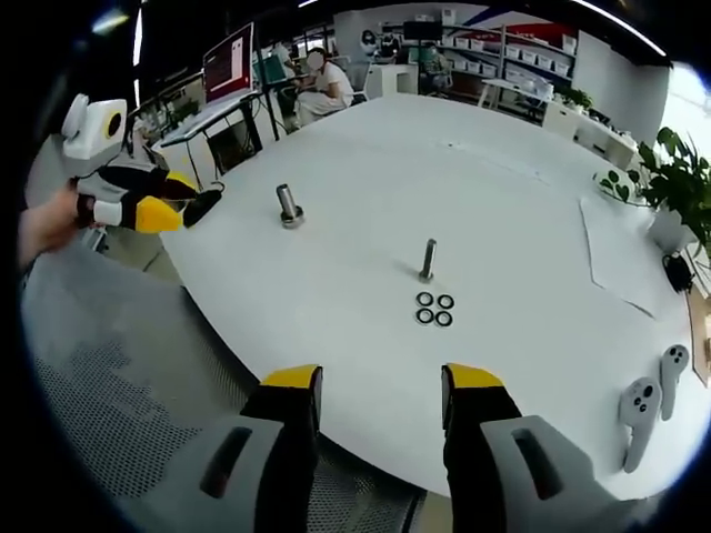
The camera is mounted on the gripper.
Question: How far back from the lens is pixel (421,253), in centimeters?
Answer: Roughly 29.4 cm.

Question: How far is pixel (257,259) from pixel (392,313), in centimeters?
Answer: Roughly 20.8 cm.

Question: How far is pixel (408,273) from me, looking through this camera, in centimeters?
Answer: Roughly 27.7 cm.

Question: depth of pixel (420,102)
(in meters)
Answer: Roughly 0.815 m.

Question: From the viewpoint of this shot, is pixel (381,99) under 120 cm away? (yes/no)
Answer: Yes.

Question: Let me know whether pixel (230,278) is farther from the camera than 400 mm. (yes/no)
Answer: No.

